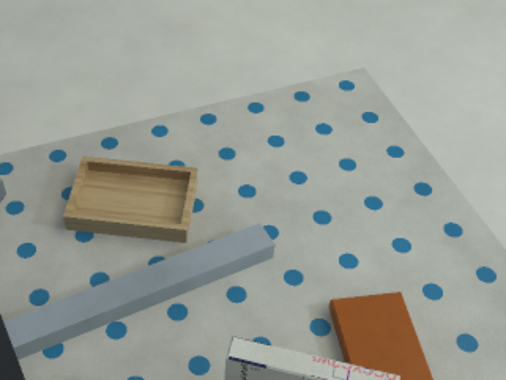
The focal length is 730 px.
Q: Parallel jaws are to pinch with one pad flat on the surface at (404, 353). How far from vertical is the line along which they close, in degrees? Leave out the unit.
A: 0
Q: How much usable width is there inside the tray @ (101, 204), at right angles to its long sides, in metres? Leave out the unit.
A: 0.040
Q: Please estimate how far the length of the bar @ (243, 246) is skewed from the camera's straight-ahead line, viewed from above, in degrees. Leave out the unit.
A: 57
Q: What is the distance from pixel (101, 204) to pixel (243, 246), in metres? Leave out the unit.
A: 0.089
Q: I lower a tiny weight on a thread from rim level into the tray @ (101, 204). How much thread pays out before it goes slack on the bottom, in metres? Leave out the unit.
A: 0.008
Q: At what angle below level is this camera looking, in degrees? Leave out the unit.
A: 48
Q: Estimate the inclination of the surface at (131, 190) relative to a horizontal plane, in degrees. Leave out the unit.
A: 0
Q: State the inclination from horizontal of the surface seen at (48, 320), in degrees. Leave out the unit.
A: 0
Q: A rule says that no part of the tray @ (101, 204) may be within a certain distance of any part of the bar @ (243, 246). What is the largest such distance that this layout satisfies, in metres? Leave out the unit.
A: 0.013
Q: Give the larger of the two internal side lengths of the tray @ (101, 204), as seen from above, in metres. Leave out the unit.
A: 0.062
